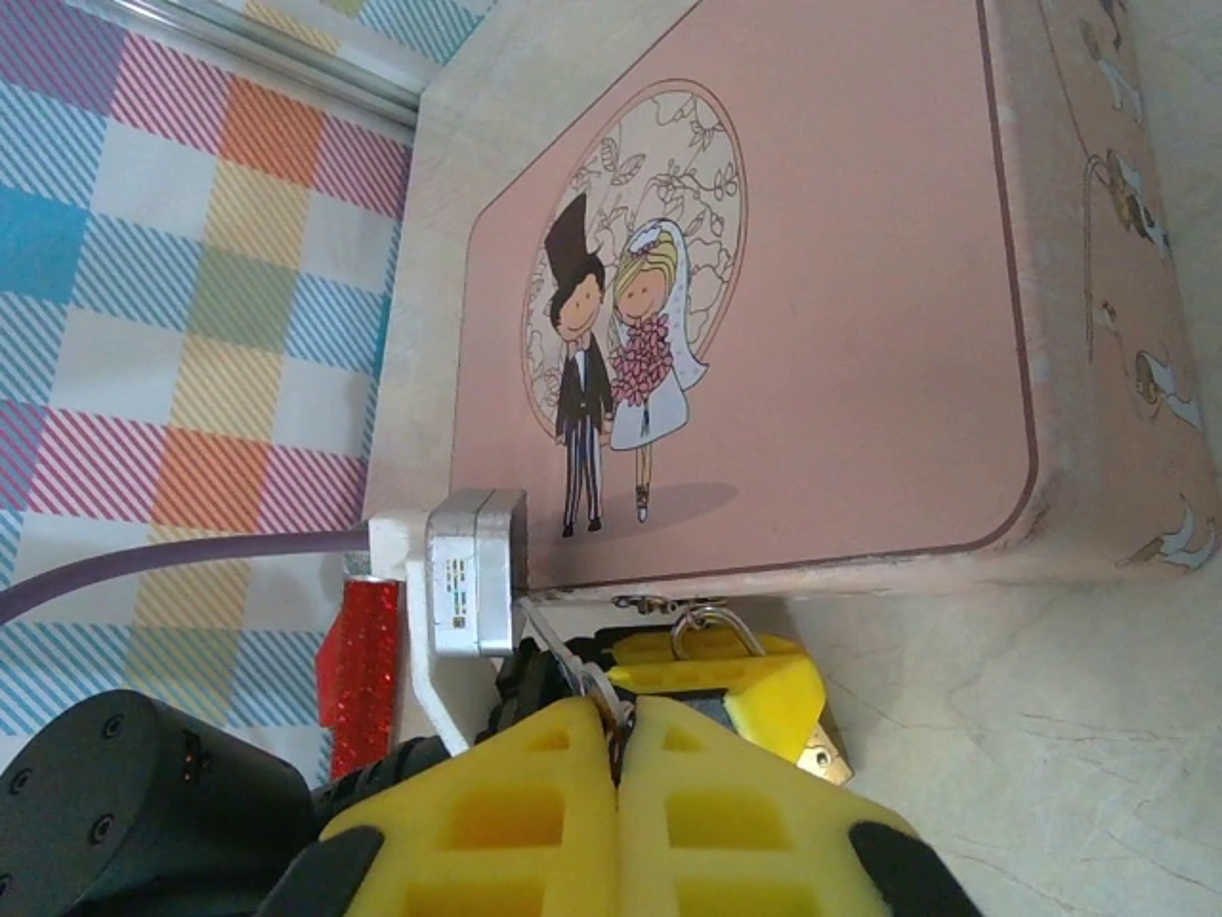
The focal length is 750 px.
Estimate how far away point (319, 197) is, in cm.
76.0
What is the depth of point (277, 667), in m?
0.699
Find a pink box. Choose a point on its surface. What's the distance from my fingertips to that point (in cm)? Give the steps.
Where the fingertips would meet: at (614, 744), depth ~ 9.3 cm
Pink box: at (821, 316), depth ~ 16.7 cm
Forward = object depth - fingertip depth = 16.7 - 9.3 = 7.4 cm
Right of the fingertips ~ 4.7 cm
Down from the fingertips ~ -6.7 cm
Straight-line distance = sqrt(forward**2 + right**2 + down**2) = sqrt(7.4**2 + 4.7**2 + (-6.7)**2) = 11.0 cm
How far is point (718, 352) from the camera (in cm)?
19.4
